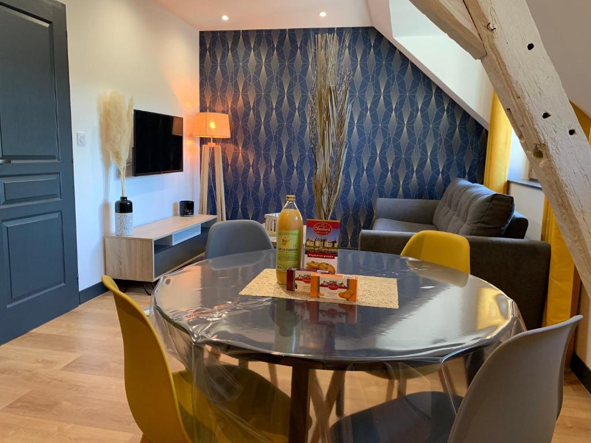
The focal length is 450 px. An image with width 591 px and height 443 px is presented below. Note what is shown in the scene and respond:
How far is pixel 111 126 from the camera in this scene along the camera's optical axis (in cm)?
354

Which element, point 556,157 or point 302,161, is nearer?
point 556,157

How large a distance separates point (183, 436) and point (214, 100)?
15.7 ft

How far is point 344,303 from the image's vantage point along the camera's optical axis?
1398 millimetres

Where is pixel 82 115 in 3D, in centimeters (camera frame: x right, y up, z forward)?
(-160, 80, 340)

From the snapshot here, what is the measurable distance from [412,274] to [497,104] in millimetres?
3345

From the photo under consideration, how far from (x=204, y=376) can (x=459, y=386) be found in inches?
26.0

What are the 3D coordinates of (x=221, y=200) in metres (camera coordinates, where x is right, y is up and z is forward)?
(-0.88, 0.25, 5.43)

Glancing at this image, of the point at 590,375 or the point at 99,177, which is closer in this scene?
the point at 590,375

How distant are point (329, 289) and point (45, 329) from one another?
7.90ft

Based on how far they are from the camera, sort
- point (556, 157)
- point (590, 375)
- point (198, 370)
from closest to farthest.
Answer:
point (198, 370)
point (556, 157)
point (590, 375)

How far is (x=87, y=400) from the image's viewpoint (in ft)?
7.14

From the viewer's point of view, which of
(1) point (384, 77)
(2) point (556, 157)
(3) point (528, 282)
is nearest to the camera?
(2) point (556, 157)

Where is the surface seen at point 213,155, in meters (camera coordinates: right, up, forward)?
(-1.01, 0.82, 5.61)

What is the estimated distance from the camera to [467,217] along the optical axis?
3.22 metres

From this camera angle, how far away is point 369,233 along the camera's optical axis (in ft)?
10.0

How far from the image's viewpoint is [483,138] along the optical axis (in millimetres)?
5000

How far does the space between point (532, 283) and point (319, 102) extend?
195 cm

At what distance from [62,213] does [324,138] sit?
2.35 metres

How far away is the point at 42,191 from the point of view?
301 centimetres

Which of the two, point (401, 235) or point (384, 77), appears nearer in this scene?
point (401, 235)

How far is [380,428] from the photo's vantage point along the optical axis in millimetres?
1188

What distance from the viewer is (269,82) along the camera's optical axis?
5328 millimetres
